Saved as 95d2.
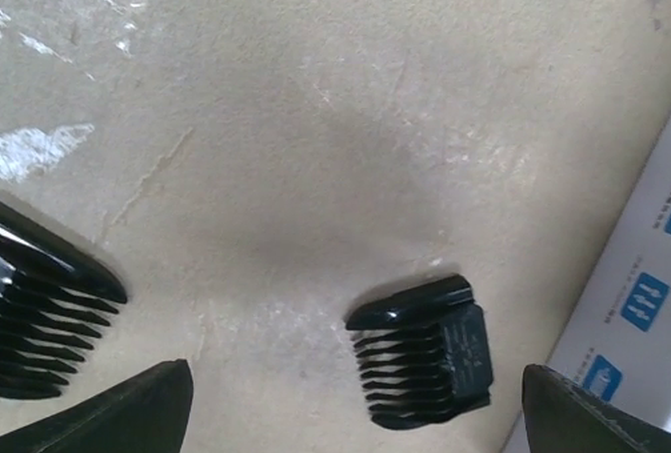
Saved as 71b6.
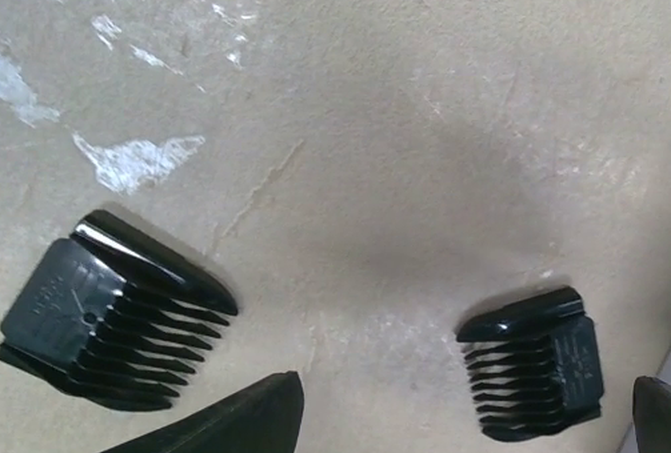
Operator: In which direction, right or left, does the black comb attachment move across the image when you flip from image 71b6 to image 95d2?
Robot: left
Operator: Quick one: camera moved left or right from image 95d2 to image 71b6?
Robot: left
